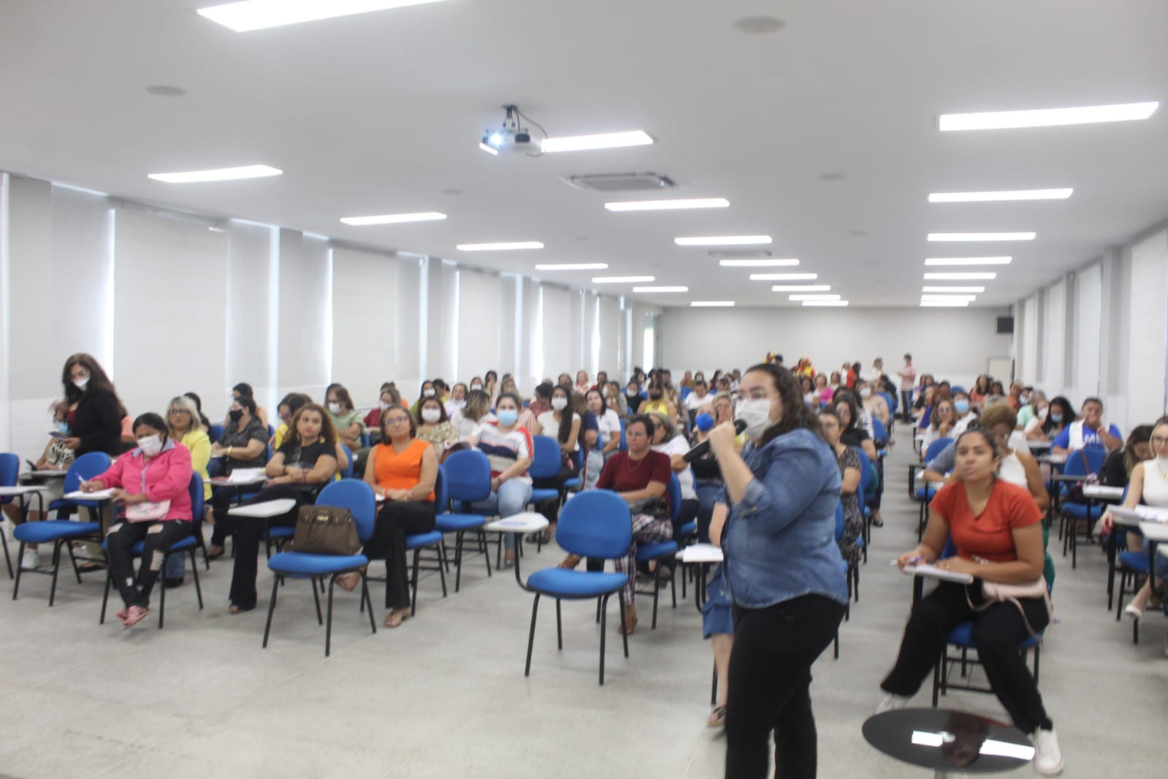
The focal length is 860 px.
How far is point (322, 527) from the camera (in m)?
4.938
